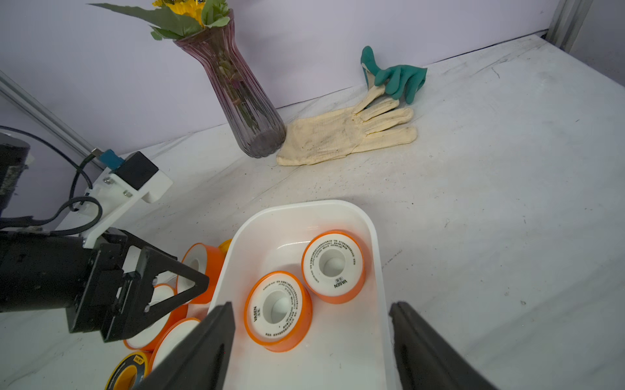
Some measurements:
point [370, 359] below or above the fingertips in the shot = Below.
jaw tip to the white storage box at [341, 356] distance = 157 mm.
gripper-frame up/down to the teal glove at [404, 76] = 84 mm up.
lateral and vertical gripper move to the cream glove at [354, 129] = 81 mm right / 3 mm up.
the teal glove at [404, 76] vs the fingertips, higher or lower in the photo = Higher.
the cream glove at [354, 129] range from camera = 400 mm.
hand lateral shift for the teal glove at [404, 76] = 166 mm right.
